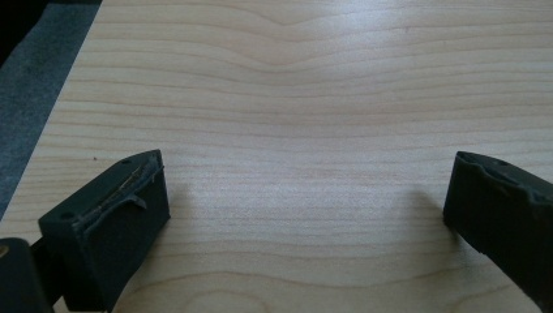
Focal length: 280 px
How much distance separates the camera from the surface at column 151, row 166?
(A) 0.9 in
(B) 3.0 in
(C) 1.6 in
B
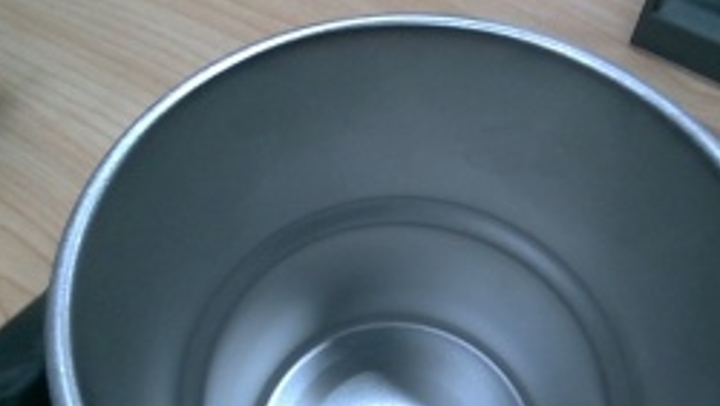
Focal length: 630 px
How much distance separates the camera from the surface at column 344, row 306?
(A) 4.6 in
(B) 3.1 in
A
